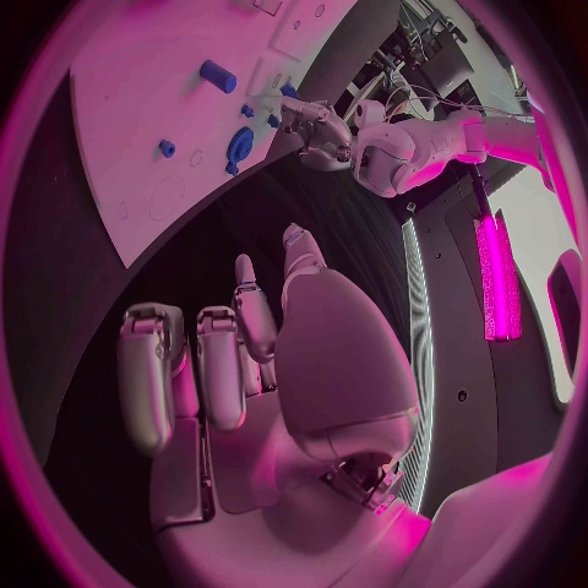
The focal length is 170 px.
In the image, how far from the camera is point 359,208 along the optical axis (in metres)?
1.398

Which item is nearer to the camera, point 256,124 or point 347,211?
point 256,124

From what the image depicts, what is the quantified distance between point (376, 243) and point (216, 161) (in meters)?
1.490

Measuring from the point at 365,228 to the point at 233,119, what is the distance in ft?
4.570

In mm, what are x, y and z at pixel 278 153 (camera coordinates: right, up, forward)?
(-34, 374, 478)

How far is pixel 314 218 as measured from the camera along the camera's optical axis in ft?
3.060

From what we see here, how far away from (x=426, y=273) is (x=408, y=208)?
107.6 cm

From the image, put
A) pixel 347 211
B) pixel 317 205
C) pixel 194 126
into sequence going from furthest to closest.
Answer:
pixel 347 211, pixel 317 205, pixel 194 126

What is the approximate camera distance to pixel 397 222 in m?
2.157

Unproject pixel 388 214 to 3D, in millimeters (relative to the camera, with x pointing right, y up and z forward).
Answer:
(1396, 882, 1972)

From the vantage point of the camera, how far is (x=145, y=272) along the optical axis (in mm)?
241

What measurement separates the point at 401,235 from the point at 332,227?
1.737 metres

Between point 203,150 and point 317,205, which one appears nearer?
point 203,150

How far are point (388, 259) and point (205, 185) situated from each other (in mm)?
1665

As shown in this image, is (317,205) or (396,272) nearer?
(317,205)

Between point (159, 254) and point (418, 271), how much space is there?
7.253ft

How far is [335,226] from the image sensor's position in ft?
3.424

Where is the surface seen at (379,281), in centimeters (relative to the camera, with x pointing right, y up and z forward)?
(71.4, 8.0, 120.0)

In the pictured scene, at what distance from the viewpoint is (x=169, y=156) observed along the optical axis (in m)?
0.120

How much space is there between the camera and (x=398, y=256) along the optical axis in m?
1.683

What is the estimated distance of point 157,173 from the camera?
142mm

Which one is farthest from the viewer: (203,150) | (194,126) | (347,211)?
(347,211)

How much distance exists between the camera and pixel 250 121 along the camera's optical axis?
0.770 ft
